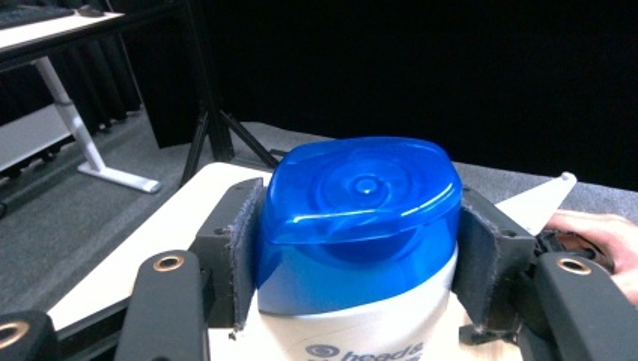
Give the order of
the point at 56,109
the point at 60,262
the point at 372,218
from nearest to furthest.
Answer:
the point at 372,218, the point at 60,262, the point at 56,109

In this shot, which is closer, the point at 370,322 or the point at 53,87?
the point at 370,322

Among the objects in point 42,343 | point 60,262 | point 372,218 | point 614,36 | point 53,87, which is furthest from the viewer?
point 53,87

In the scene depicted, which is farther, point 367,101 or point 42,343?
point 367,101

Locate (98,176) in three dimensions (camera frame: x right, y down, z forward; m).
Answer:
(-1.070, -0.015, 1.580)

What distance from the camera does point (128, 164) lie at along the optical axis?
1.68m

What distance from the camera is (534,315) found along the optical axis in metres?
0.07

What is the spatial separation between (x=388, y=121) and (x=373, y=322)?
4.298 ft

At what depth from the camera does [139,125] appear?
6.521 feet

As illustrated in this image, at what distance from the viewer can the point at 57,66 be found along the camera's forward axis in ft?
5.36

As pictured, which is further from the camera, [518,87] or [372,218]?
[518,87]

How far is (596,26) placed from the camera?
91.6 centimetres

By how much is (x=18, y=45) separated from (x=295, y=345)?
110.7 centimetres

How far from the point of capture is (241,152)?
1.72 metres

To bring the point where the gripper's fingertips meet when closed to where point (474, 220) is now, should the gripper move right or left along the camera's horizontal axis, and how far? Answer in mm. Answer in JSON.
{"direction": "right", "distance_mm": 28}

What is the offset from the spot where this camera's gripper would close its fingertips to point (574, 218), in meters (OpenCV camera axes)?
(0.229, 0.030, 0.190)

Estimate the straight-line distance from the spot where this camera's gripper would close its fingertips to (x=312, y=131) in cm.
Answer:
141.4

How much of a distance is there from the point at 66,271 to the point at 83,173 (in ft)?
2.09

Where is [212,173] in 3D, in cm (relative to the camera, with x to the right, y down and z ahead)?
(-18.0, -1.1, 56.1)

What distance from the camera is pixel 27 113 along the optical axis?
1.34 meters

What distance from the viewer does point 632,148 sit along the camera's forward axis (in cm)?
106.5

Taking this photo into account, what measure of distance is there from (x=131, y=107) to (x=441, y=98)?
1894 millimetres

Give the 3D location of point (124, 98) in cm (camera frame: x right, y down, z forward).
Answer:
(-121.5, -51.2, 203.4)

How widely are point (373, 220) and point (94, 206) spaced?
1.70 m

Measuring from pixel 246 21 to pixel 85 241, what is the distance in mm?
1081

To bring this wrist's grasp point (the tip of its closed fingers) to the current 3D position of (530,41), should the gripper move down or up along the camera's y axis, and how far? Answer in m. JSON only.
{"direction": "up", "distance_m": 0.432}

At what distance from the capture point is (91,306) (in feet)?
1.22
